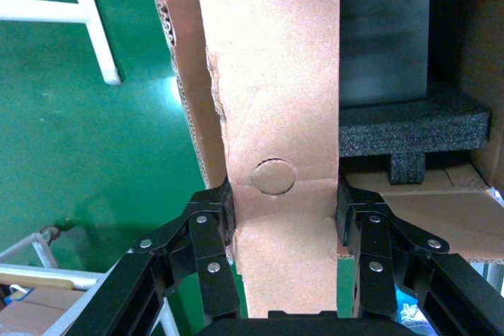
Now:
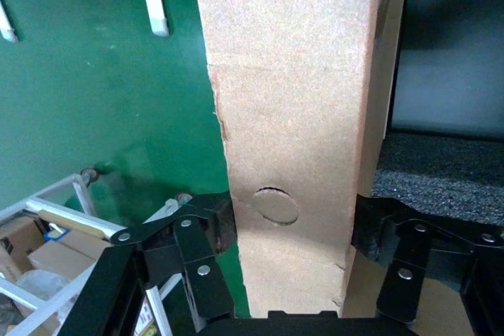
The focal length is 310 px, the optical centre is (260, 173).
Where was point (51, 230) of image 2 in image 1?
[12, 292]
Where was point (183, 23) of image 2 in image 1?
[133, 71]
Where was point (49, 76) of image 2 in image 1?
out of view
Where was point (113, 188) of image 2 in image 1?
[76, 243]
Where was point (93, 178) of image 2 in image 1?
[55, 235]
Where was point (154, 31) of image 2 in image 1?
[106, 81]
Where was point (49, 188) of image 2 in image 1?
[6, 252]
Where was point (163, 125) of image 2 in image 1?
[122, 167]
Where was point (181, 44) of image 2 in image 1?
[131, 88]
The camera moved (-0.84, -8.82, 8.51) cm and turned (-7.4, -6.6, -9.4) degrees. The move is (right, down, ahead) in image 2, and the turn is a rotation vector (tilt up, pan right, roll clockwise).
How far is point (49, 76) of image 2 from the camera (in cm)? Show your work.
Match in image 1: out of view, so can't triangulate
Depth ≈ 153.7 cm
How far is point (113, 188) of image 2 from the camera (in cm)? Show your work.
Match in image 1: (76, 243)
Lens distortion: small
Corrected for the turn = (76, 243) rotated by (7.4, 6.6, 9.4) degrees = (118, 173)
Parallax in y = 173 - 188 = -15 px
Pixels from centre = 173 - 173 = 0 px
Depth = (focal length × move down - pixels from centre × move ahead) / parallax = (310 × (-8.82) - 0 × 8.51) / (-15) = (-2734.2 - 0) / (-15) = -2734.2 / (-15) = 182.3 cm
